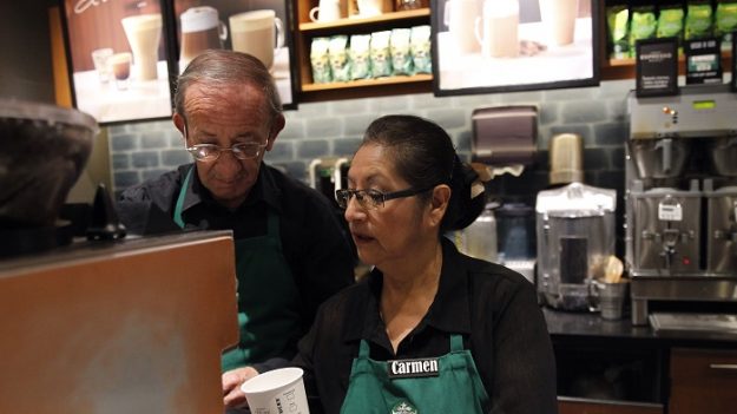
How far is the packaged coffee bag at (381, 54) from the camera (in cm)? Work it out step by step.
Edge pixels: (380, 31), (380, 77)
Actual size: about 24.1 cm
Size in pixels = 77 - 31 = 46 px
Focal length: about 590 px
Distance = focal length * actual size / size in pixels = 590 * 24.1 / 46 = 309.1 cm
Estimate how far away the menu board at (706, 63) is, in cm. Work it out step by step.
Edge pixels: (703, 37), (703, 83)
Actual size: about 19.7 cm
Size in pixels = 83 - 37 = 46 px
Distance = focal length * actual size / size in pixels = 590 * 19.7 / 46 = 252.7 cm
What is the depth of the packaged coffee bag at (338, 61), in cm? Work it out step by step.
Edge pixels: (338, 35), (339, 81)
Actual size: about 25.0 cm
Size in pixels = sqrt((339 - 338)^2 + (81 - 35)^2) = 46 px
Distance = focal length * actual size / size in pixels = 590 * 25.0 / 46 = 320.7 cm
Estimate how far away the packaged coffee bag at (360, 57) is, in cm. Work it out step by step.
Edge pixels: (359, 34), (359, 79)
Actual size: about 24.2 cm
Size in pixels = 79 - 34 = 45 px
Distance = focal length * actual size / size in pixels = 590 * 24.2 / 45 = 317.3 cm
